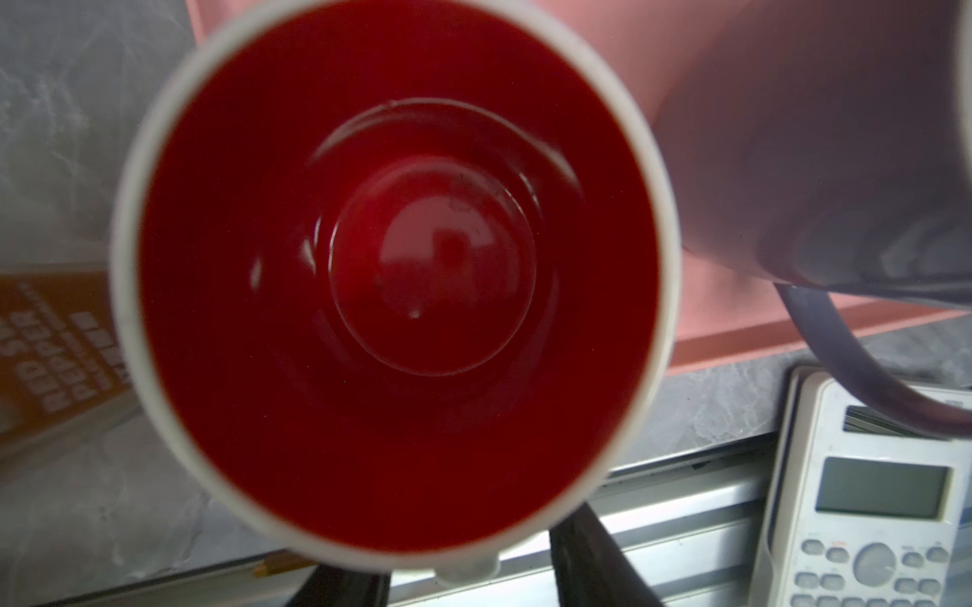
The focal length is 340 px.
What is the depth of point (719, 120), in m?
0.09
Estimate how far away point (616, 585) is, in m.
0.06
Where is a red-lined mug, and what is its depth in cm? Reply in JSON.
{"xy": [396, 256], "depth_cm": 12.0}
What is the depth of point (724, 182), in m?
0.09
